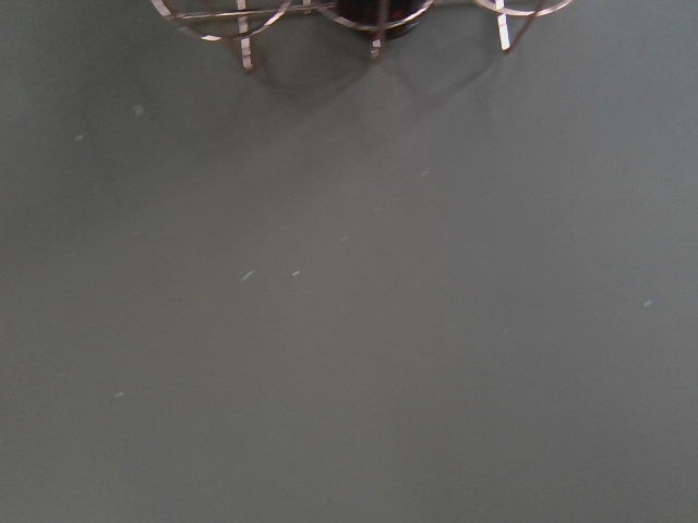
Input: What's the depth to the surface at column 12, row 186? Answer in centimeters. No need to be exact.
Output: 35 cm.
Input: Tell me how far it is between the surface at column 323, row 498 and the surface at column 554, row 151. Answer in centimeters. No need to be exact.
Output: 29 cm.
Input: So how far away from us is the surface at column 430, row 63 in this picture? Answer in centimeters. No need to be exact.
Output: 35 cm.
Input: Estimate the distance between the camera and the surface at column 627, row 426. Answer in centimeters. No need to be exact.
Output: 35 cm.
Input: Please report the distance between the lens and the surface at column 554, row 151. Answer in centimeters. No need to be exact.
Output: 35 cm.
